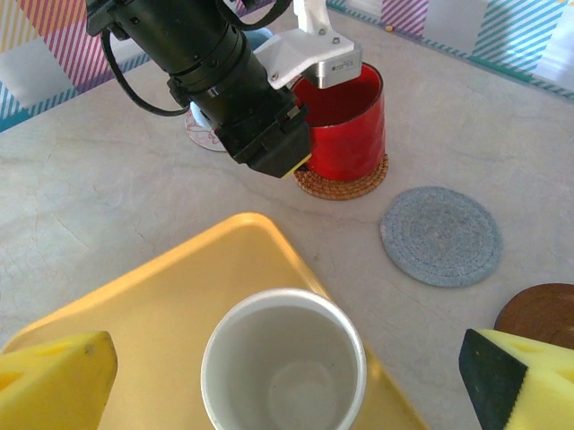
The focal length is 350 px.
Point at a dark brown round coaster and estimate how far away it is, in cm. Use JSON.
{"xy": [542, 315], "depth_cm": 26.2}
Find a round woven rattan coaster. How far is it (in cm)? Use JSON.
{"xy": [344, 187], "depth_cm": 36.9}
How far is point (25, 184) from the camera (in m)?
0.452
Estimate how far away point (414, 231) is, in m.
0.325
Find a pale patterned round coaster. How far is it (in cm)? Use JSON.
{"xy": [203, 133], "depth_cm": 46.1}
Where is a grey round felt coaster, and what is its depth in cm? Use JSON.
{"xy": [440, 235], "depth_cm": 31.8}
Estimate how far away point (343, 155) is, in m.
0.331
